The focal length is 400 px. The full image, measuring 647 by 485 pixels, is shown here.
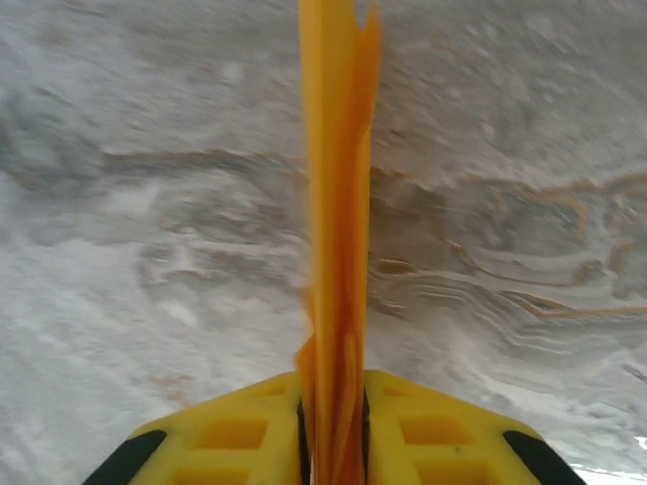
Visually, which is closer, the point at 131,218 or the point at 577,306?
the point at 577,306

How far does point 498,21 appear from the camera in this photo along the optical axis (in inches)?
5.51

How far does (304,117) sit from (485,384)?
126 mm

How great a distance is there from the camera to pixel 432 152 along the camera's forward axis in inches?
5.86

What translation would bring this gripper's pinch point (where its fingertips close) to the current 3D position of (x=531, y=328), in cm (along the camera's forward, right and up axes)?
(4.4, 6.9, 0.5)

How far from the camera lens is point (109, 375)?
0.210m

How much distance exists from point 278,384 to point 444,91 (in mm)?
120

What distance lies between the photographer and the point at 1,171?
9.59 inches

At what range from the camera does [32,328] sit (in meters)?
0.233

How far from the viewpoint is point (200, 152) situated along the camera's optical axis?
0.616 ft

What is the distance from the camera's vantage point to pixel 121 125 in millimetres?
206

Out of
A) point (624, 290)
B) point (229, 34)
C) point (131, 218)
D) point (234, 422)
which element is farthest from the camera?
point (131, 218)

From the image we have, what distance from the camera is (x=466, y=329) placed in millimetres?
145

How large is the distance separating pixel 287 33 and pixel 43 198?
0.172m

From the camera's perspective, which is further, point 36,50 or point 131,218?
point 36,50

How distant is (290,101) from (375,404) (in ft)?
0.444

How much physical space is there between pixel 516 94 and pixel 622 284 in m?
0.073

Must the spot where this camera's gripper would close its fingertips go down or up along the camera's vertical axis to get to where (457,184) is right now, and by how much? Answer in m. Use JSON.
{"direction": "up", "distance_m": 0.057}

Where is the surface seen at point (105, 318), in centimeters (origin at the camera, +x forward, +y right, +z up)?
(21.1, -12.0, -4.1)

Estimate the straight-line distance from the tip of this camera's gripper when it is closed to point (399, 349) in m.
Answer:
0.066

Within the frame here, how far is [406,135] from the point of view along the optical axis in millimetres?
152

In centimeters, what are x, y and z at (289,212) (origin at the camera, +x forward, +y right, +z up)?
(17.0, -1.7, 1.3)

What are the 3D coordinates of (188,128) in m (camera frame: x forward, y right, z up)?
(0.190, -0.067, 0.055)

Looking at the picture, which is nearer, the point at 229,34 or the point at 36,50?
the point at 229,34

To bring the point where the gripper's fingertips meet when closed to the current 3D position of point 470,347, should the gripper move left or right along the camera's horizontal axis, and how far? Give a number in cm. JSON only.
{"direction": "right", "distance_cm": 5.0}

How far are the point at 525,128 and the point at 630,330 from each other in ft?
0.245

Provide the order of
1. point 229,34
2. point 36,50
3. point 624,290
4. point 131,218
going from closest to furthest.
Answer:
point 624,290, point 229,34, point 131,218, point 36,50
